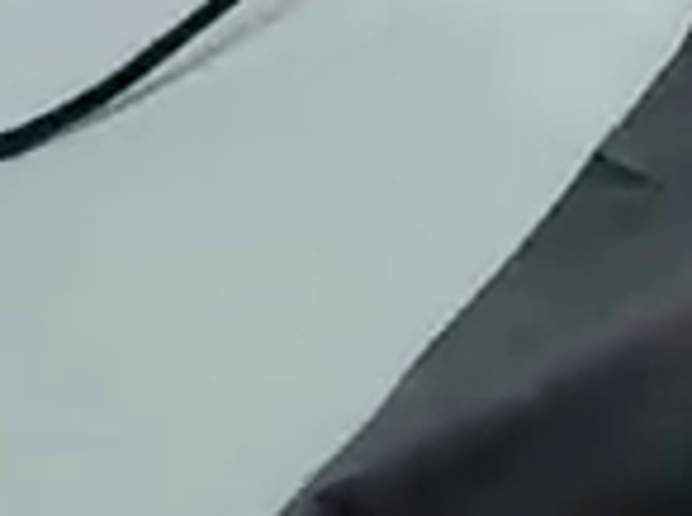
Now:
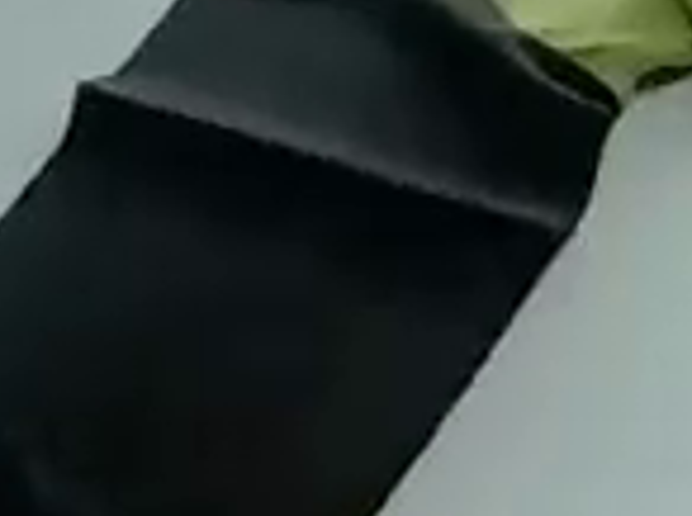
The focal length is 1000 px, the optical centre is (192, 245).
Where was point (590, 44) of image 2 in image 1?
out of view
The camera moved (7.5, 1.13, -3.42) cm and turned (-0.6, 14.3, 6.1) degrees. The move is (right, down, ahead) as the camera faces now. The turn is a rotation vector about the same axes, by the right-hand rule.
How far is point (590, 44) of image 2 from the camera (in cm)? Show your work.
Same point in image 1: out of view, so can't triangulate
Depth by eye ≈ 25.7 cm
